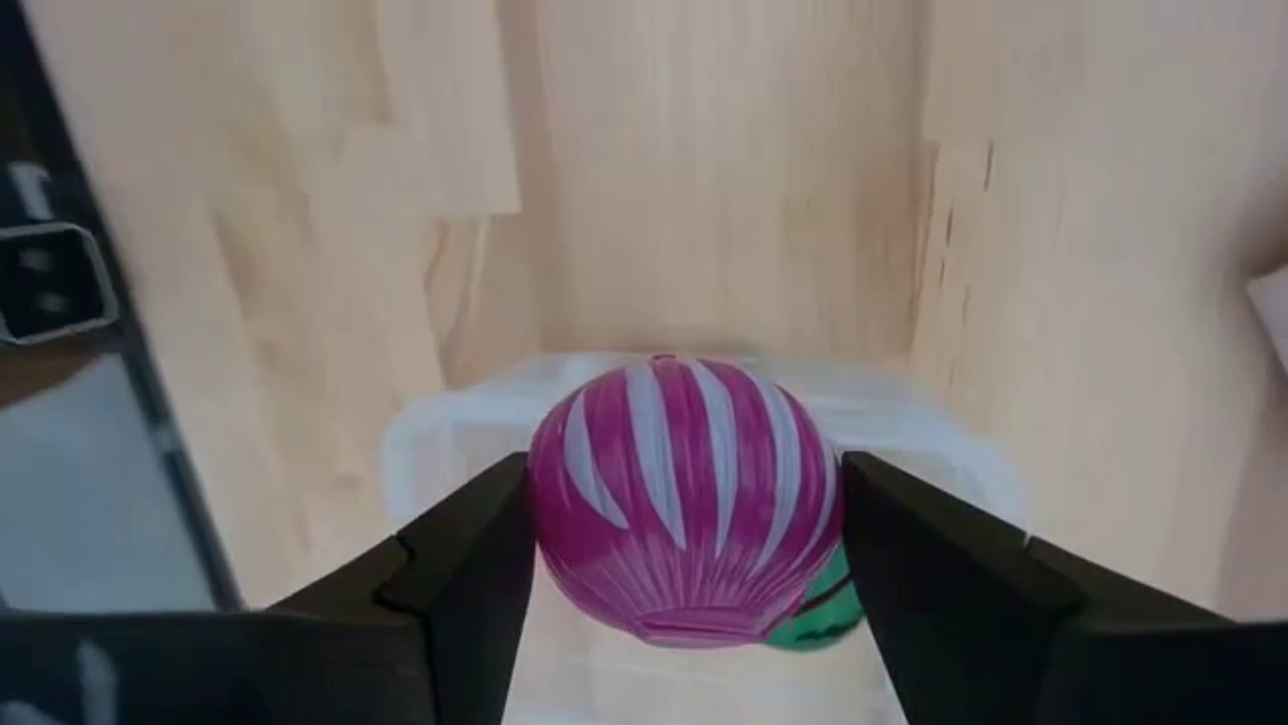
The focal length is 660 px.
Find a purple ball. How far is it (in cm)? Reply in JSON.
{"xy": [681, 460], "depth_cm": 8.8}
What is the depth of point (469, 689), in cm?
7.1
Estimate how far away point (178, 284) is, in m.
0.281
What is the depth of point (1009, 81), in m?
0.197
